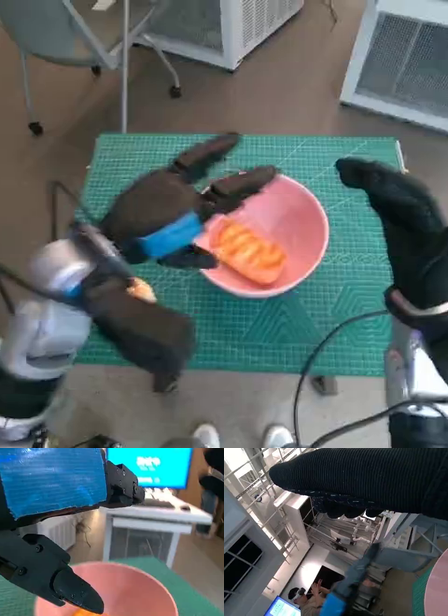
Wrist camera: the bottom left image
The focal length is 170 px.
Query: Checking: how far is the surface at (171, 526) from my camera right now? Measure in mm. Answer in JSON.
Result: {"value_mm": 1117}
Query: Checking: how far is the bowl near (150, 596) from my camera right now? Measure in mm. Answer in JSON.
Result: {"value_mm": 278}
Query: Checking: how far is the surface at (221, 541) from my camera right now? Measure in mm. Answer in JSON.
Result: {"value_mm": 2958}
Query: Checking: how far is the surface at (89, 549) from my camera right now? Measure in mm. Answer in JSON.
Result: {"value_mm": 1889}
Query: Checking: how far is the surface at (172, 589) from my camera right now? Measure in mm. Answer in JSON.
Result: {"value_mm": 430}
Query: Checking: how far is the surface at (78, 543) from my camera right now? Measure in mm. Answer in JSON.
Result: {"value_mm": 2031}
